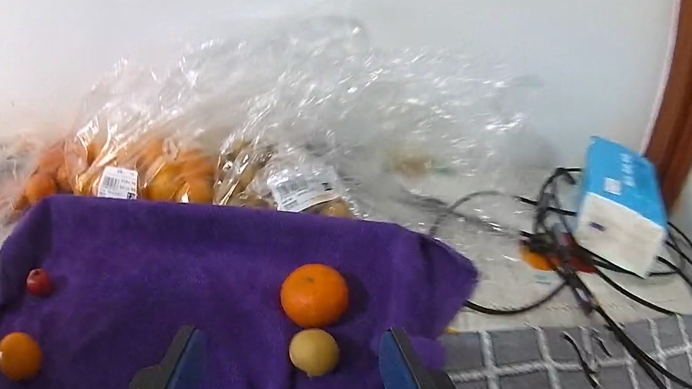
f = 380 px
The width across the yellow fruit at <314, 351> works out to 3 cm.
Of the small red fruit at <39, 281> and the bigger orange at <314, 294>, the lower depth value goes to the bigger orange.
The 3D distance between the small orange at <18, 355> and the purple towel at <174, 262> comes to 14 cm.
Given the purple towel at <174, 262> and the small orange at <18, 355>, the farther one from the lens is the purple towel.
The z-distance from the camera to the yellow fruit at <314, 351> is 20 cm.
